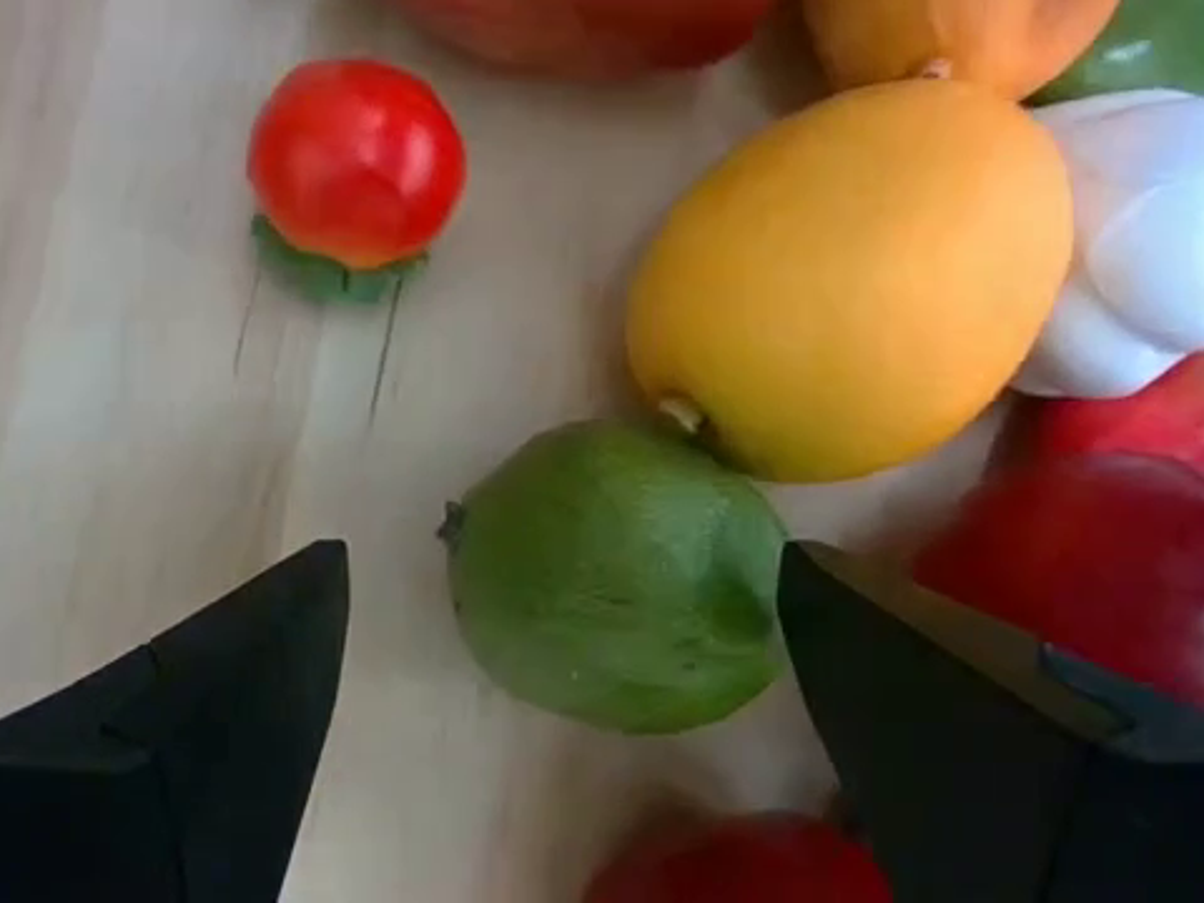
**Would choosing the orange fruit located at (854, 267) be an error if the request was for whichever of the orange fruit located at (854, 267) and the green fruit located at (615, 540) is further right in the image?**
no

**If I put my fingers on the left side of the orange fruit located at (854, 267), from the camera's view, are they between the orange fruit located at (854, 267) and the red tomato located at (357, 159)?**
yes

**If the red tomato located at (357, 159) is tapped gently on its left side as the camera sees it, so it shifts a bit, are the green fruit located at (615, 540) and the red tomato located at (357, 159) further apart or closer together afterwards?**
closer together

